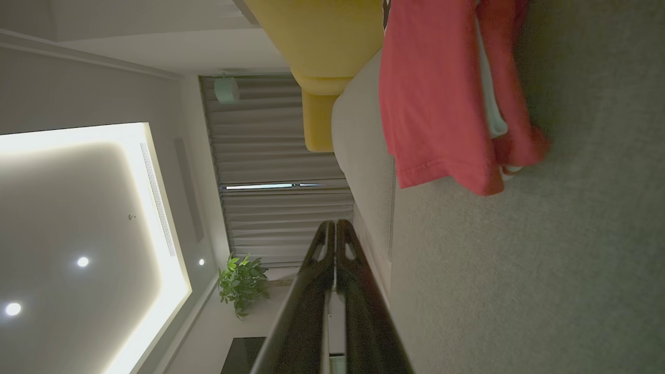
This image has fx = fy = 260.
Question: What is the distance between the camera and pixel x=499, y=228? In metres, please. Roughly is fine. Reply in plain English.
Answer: Pixel x=499, y=228 sits 0.16 m from the camera.

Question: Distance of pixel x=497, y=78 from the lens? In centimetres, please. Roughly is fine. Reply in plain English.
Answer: Looking through the camera, pixel x=497, y=78 is about 12 cm away.

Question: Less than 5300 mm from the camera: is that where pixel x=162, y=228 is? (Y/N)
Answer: Y

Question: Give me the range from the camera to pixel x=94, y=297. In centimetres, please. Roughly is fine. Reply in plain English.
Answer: The depth of pixel x=94, y=297 is 219 cm.

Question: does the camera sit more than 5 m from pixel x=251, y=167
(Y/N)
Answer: N

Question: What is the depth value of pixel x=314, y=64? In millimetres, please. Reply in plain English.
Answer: Seen from the camera, pixel x=314, y=64 lies at a depth of 1060 mm.

